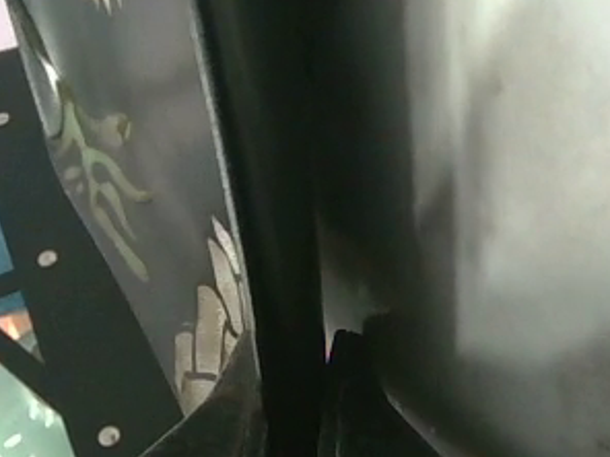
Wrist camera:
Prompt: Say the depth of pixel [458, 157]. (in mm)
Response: 87 millimetres

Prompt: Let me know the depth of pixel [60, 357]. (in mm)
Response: 351 millimetres

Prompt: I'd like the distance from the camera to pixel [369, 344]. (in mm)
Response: 140 millimetres

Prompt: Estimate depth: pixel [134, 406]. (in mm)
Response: 339 millimetres

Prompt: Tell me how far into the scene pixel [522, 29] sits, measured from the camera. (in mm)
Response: 68 millimetres

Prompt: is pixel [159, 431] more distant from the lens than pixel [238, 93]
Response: yes

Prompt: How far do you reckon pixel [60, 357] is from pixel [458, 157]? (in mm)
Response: 297 millimetres

